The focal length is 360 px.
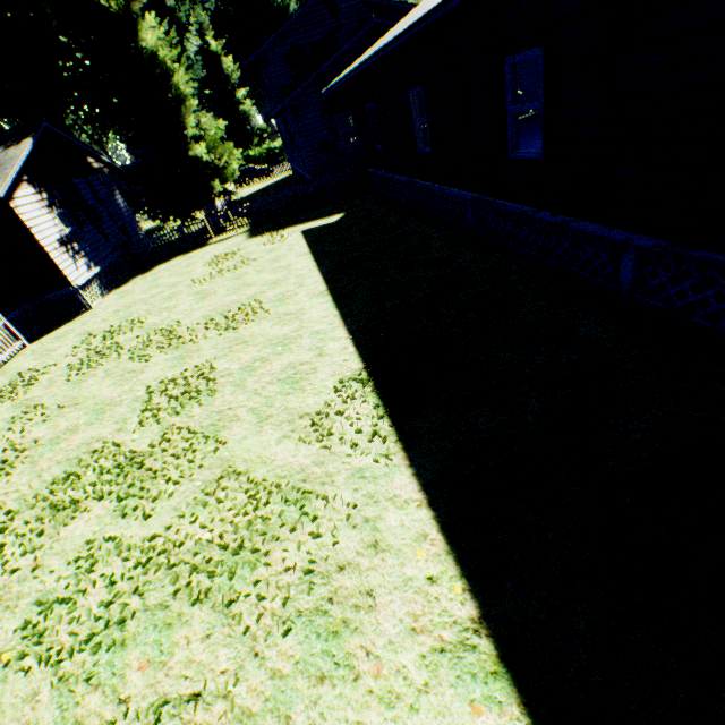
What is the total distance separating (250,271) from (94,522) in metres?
9.60

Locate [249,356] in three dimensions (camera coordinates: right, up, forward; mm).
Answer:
(-2419, 134, 7781)

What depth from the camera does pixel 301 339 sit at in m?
7.76

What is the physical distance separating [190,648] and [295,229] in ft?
51.5

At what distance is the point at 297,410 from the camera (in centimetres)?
584

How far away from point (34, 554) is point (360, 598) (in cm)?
469

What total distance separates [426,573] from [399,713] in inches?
39.0

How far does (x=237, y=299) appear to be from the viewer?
10914mm

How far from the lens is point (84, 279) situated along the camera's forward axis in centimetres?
1468

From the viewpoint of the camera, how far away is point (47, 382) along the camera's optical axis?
9.74 m

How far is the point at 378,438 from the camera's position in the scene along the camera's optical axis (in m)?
4.79

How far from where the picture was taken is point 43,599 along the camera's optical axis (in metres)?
4.17

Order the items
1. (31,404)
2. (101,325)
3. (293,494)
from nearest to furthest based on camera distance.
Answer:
(293,494)
(31,404)
(101,325)

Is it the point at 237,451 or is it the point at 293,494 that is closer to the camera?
the point at 293,494

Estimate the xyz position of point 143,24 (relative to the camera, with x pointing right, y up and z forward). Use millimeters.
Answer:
(-10412, 16062, 17219)

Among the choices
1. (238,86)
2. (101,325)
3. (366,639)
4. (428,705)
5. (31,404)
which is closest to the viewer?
(428,705)

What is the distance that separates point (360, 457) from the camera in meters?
4.71

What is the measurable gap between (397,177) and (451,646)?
14542 mm

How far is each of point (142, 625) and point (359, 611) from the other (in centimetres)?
231

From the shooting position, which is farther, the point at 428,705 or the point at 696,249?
the point at 696,249

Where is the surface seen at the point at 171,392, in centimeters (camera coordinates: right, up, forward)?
(-392, -62, 744)

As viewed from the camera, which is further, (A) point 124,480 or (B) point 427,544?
(A) point 124,480

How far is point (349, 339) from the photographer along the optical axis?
284 inches
